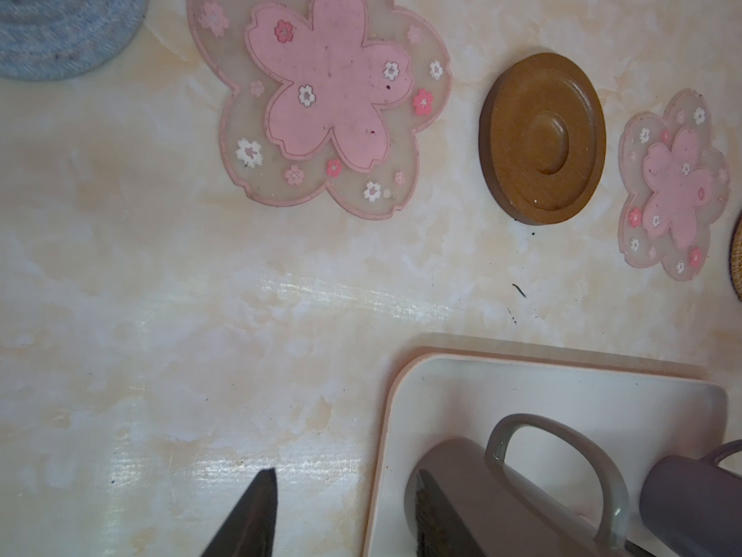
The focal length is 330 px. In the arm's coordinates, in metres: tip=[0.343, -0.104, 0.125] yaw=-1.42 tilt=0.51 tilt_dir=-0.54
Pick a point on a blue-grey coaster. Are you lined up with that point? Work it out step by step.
Blue-grey coaster: at (18, 36)
Spot straight below the gripper: (283, 369)
Gap right in the picture ≈ -0.112 m
Gap up in the picture ≈ 0.152 m
Picture right, in the arm's axes = (cos(yaw), sin(yaw)) = (cos(-1.42), sin(-1.42)) = (0.150, -0.989)
Picture up, in the arm's axes = (-sin(yaw), cos(yaw)) = (0.989, 0.150)
Move = gap right × picture right + gap up × picture up = -0.112 × (0.150, -0.989) + 0.152 × (0.989, 0.150) = (0.134, 0.134) m
Target = tip + move = (0.343, -0.104) + (0.134, 0.134) = (0.477, 0.030) m
Length of the move = √(0.134² + 0.134²) = 0.190 m
Lined up (within 0.02 m)? 0.190 ≥ 0.02, so no
